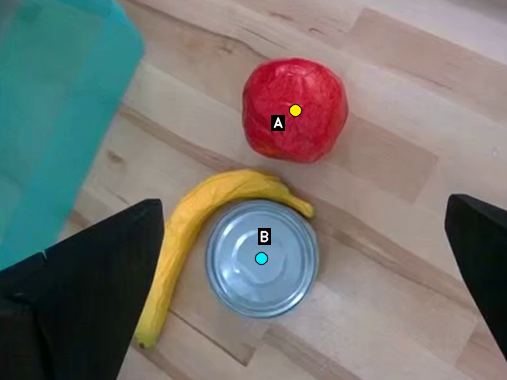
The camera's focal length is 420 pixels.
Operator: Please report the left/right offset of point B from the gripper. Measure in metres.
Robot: 0.020 m to the left
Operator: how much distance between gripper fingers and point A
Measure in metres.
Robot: 0.174 m
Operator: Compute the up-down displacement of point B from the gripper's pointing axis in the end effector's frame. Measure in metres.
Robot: 0.127 m down
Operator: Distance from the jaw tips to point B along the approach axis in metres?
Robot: 0.168 m
